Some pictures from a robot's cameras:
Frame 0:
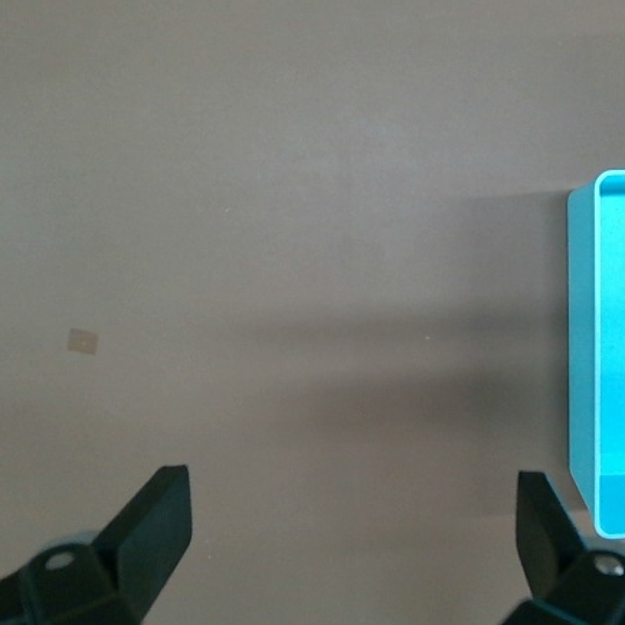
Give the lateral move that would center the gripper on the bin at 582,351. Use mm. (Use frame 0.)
Right: 186 mm.
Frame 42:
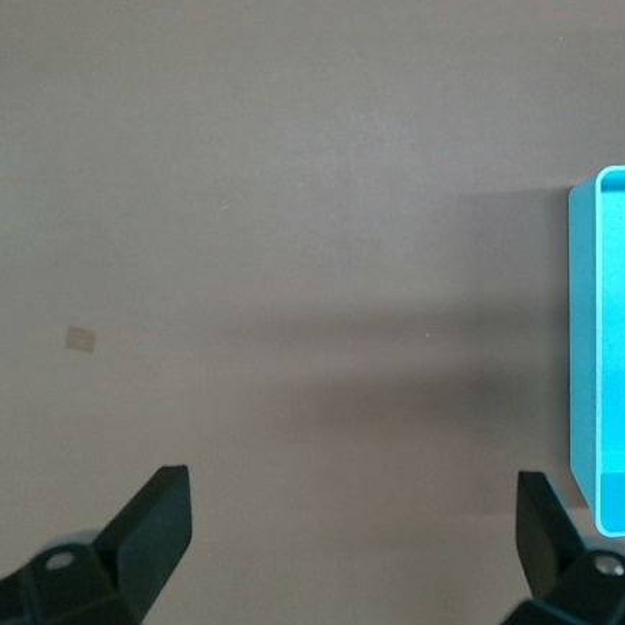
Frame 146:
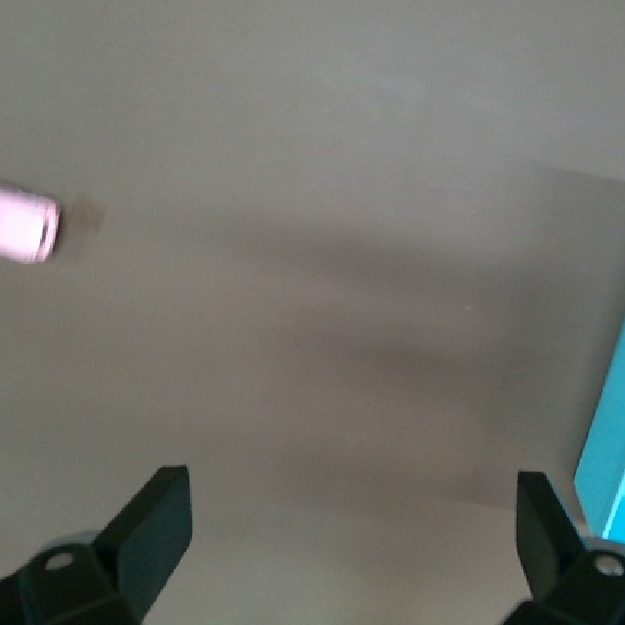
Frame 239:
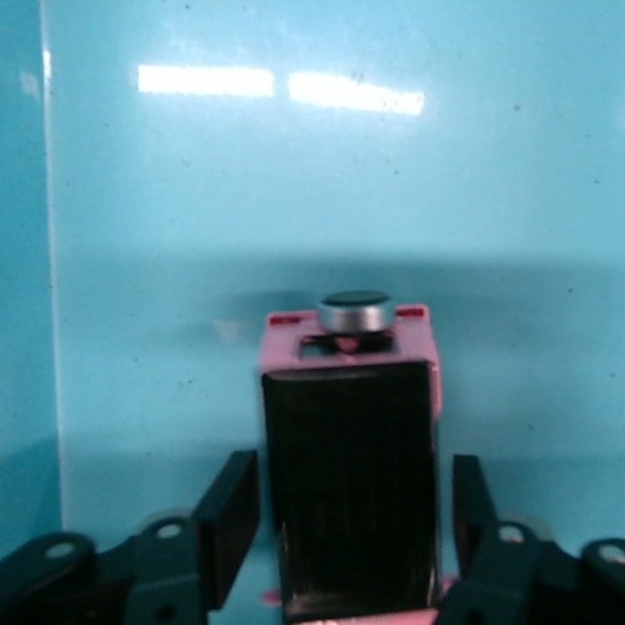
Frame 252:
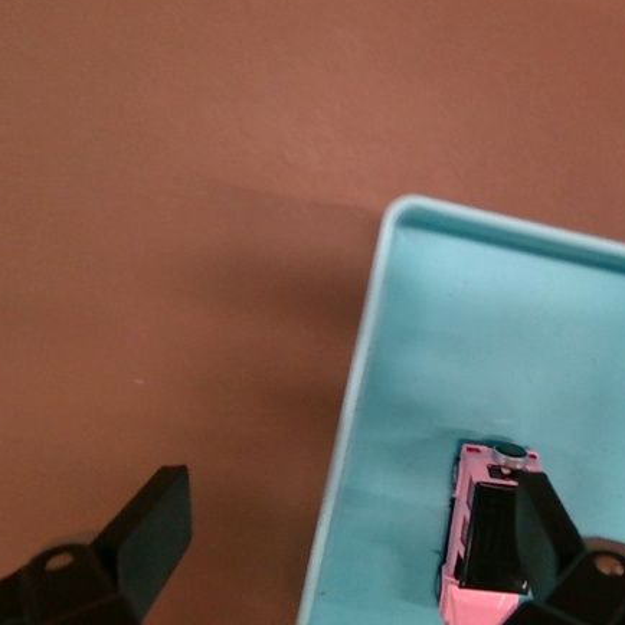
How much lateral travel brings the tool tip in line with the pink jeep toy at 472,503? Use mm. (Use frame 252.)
Right: 57 mm.
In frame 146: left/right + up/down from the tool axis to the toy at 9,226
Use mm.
Left: 312 mm, up: 70 mm.
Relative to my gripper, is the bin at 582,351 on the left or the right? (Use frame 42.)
Right.
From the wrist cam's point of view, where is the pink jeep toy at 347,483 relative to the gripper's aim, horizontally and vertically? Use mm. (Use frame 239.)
Left: 1 mm, up: 15 mm.
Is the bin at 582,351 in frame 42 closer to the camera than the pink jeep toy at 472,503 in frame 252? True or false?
False.
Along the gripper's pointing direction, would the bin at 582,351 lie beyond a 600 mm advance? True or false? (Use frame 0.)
False.
